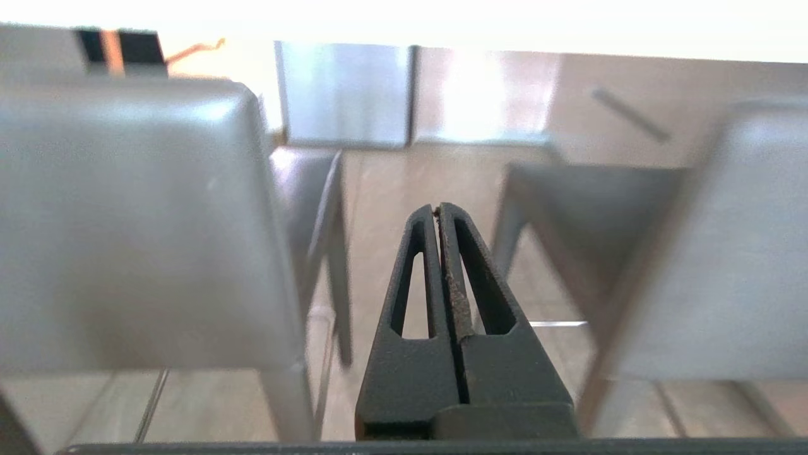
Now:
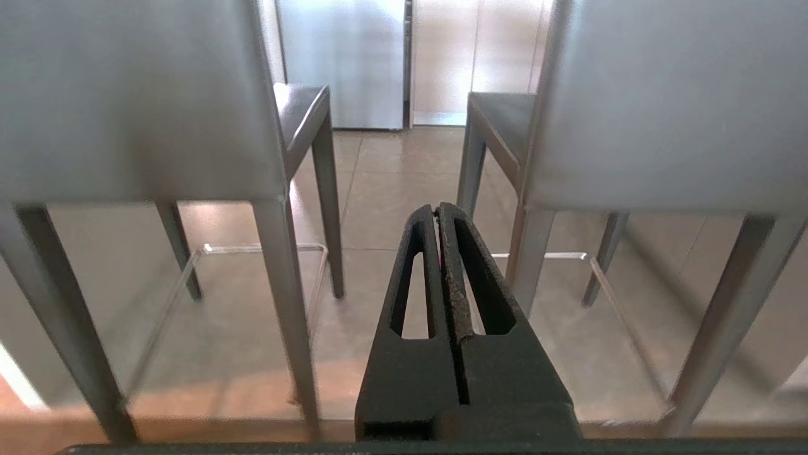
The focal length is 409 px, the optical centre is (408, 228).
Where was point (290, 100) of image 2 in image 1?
[298, 178]
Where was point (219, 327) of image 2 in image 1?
[213, 404]
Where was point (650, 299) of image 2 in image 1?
hidden
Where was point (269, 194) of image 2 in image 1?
[283, 363]
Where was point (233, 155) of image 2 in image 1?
[236, 328]
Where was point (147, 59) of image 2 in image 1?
[113, 229]
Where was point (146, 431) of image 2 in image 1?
out of view
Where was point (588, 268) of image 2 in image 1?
hidden
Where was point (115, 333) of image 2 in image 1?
[94, 415]
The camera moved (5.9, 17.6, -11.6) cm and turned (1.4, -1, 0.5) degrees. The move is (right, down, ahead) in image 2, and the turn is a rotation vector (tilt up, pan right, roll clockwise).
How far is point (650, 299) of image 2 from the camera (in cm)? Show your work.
Match in image 1: hidden, so can't triangulate
Depth ≈ 116.7 cm
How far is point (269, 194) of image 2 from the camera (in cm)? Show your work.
Match in image 1: (283, 363)
Lens distortion: small
With the camera's turn undone = (283, 363) rotated by (-1.4, 1, -0.5) degrees = (291, 375)
Shift in y = 375 − 194 = 181 px
Pixels from centre = 375 − 228 = 147 px
Depth = (focal length × move down − pixels from centre × move ahead) / shift = (409 × 17.6 − 147 × (-11.6)) / 181 = (7198.4 − (-1705.2)) / 181 = 8903.6 / 181 = 49.2 cm
